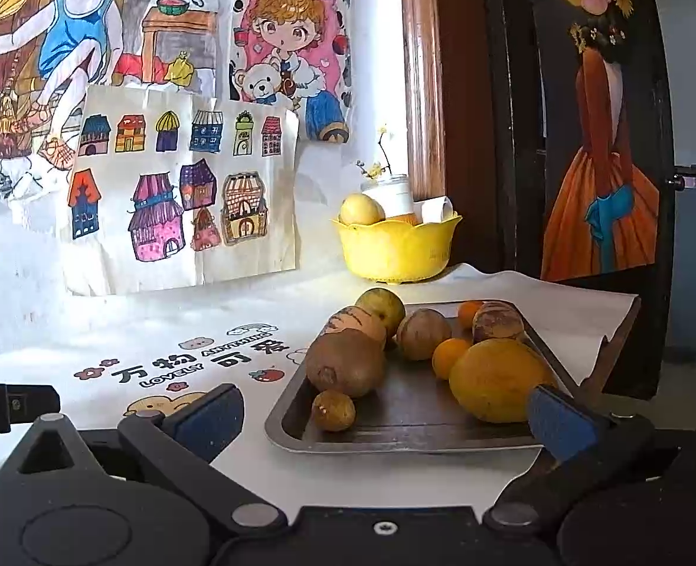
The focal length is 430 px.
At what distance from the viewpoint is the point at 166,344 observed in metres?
0.450

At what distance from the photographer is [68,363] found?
388 mm

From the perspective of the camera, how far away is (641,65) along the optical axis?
104.6 centimetres

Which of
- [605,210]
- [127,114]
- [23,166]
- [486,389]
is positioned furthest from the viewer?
[605,210]

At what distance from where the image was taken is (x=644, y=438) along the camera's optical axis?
0.227 feet

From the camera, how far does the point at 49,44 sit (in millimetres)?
378

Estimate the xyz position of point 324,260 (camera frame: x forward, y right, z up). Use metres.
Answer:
(0.762, -0.040, 0.038)

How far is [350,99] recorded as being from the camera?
2.492 ft

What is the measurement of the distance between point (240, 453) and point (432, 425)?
12.3 centimetres

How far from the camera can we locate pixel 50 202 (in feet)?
1.406

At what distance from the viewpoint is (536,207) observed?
944 millimetres

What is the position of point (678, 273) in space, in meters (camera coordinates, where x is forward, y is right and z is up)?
(1.426, 1.335, 0.037)

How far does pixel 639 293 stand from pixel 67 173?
4.882 ft

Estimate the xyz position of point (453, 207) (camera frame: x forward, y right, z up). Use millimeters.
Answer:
(794, 194, 140)

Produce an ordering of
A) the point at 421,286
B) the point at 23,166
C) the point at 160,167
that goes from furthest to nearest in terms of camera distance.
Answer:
1. the point at 421,286
2. the point at 160,167
3. the point at 23,166

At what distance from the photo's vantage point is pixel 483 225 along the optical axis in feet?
2.908

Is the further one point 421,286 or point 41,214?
point 421,286

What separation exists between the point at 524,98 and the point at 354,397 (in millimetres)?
858

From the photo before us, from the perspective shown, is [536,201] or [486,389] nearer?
[486,389]

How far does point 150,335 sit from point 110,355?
69mm

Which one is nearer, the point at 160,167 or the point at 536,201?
the point at 160,167

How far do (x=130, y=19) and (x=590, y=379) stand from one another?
2.162 ft

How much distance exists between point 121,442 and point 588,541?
8.4 centimetres
